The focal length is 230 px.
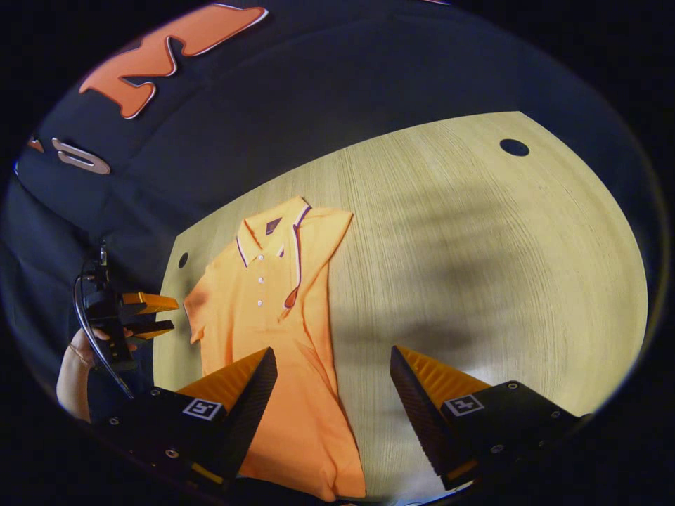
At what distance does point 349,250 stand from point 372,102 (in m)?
0.30

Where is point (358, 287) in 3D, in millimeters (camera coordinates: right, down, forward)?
(27, 48, 276)

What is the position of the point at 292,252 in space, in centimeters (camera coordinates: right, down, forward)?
(-7.0, -0.1, 34.3)

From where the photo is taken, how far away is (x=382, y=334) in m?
0.23

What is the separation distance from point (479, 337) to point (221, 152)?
0.56 meters

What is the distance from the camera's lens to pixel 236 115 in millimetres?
309

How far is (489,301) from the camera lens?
196 millimetres

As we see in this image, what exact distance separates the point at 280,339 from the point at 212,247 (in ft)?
1.14

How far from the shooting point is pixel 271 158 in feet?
1.44

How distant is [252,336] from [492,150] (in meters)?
0.51

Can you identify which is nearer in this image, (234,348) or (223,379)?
(223,379)

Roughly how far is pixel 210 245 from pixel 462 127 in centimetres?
63.7

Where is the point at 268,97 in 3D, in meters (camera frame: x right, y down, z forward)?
(-0.112, -0.302, 0.283)

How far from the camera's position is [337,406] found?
7.98 inches

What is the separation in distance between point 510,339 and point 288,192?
461 millimetres

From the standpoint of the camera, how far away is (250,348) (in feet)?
0.96

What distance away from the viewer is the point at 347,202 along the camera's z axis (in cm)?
35.3

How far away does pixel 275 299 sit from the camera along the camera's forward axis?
0.32 m

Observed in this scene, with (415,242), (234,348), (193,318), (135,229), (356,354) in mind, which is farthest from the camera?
(135,229)

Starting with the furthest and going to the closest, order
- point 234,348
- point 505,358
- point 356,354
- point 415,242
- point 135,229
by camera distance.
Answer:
point 135,229, point 234,348, point 415,242, point 356,354, point 505,358

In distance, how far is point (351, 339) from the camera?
0.25 meters

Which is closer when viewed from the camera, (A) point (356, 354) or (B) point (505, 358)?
(B) point (505, 358)

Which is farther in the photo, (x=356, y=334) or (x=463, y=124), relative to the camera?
(x=463, y=124)
